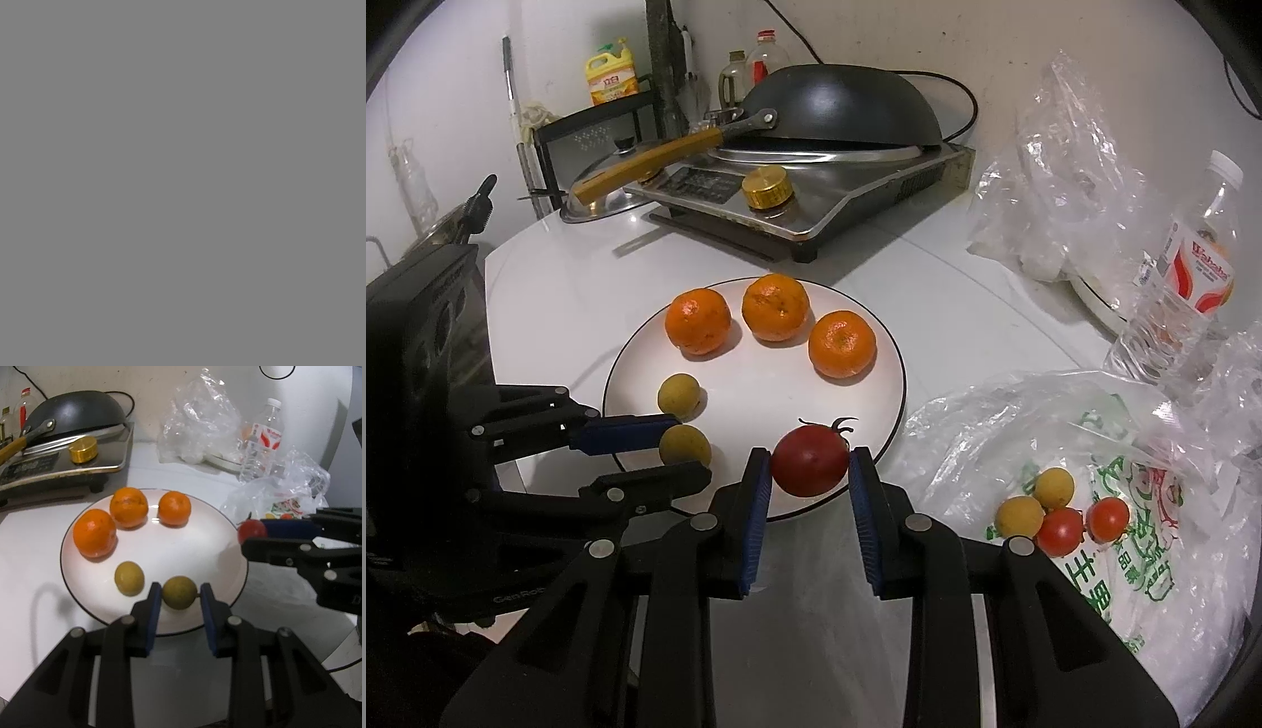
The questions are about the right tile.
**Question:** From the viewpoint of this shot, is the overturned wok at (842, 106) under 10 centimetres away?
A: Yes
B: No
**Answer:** B

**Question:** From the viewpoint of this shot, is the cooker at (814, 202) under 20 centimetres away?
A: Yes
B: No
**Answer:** B

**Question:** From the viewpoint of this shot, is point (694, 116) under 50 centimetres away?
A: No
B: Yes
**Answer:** A

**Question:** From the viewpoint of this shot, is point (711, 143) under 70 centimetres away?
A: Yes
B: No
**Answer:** A

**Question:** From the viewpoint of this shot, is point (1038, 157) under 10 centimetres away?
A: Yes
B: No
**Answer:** B

